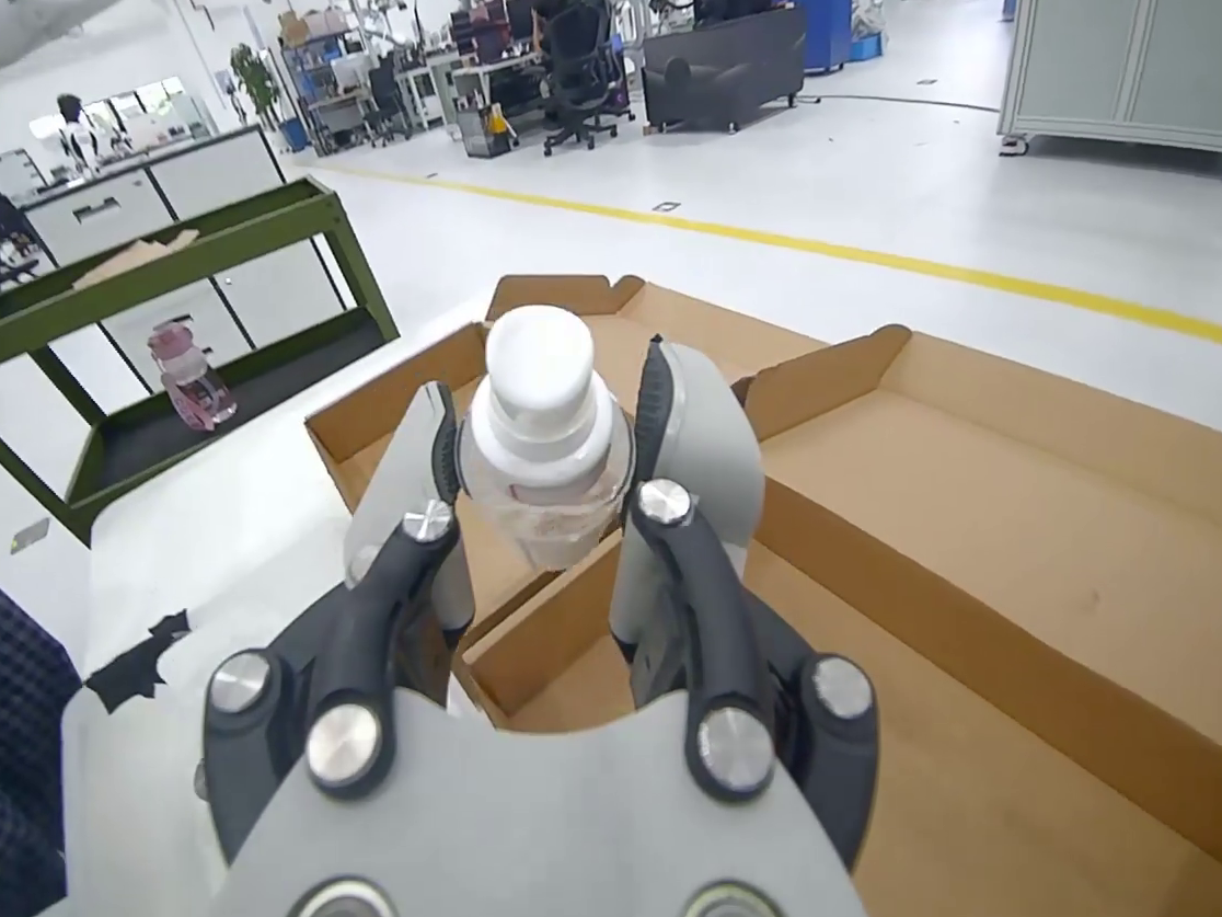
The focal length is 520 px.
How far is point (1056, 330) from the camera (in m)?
1.293
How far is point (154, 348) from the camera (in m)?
0.975
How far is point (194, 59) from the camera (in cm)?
522.2
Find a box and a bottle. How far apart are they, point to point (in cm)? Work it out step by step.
Box: at (622, 312), depth: about 68.5 cm
Bottle: at (199, 393), depth: about 104.2 cm
Offset across the image: about 81.6 cm
Depth offset = 104.2 - 68.5 = 35.7 cm
Distance = sqrt(offset across the image^2 + depth offset^2) = sqrt(81.6^2 + 35.7^2) = 89.1 cm
